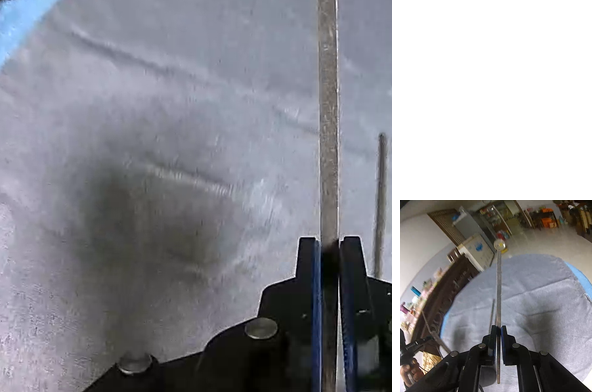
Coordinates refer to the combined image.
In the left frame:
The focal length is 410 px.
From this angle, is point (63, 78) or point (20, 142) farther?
point (63, 78)

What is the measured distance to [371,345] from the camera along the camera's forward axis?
0.073 m

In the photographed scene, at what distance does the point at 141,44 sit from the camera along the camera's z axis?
373mm

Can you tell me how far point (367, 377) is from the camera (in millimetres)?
68

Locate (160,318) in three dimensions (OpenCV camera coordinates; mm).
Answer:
(-28, 84, 270)

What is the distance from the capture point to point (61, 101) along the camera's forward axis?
0.327 meters

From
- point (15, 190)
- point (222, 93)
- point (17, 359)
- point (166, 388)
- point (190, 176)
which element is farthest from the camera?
point (222, 93)

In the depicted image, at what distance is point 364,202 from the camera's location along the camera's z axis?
34.4 cm

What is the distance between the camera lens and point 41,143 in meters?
0.307

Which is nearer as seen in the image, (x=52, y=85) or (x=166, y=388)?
(x=166, y=388)

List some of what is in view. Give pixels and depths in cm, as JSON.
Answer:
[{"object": "long thin metal stick", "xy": [328, 89], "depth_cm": 10.9}, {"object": "grey cloth", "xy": [126, 121], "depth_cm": 33.3}]

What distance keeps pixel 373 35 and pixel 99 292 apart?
0.456 meters

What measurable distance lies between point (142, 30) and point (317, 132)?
20.4 centimetres

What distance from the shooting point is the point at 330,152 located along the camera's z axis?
0.366ft

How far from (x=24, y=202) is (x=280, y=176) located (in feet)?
0.694

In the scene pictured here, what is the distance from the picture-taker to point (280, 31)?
427 mm

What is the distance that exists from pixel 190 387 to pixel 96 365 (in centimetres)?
20.5

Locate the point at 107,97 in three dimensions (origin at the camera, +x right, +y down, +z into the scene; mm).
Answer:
(-80, -81, 339)
